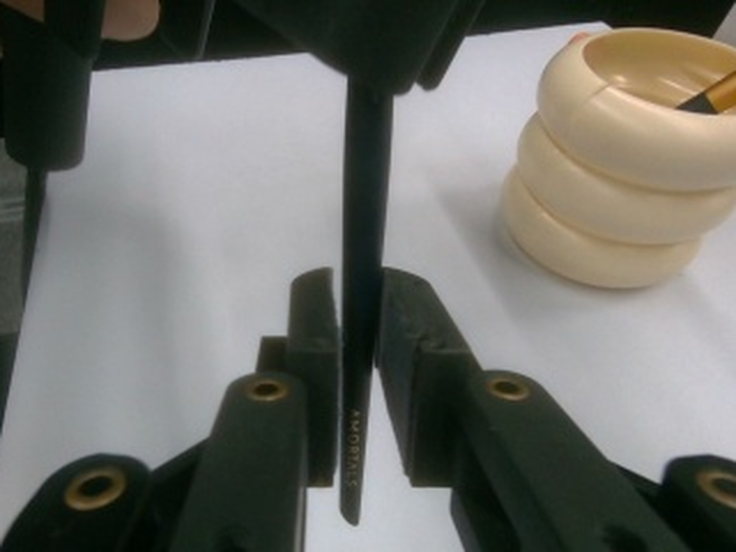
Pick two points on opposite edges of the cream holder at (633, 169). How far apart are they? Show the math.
True size: about 10.4 cm
Opposite edges: (544, 72), (719, 224)
Size in the image = sqrt((719 - 544)^2 + (224 - 72)^2) = 232 px
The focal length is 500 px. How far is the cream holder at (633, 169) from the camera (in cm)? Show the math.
Distance = focal length * true size / size in the image = 500 * 10.4 / 232 = 22.4 cm
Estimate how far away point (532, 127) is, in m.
0.251
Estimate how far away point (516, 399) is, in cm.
6.5
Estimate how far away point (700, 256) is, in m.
0.276
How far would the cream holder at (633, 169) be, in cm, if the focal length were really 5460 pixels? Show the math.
Distance = focal length * true size / size in the image = 5460 * 10.4 / 232 = 244.8 cm
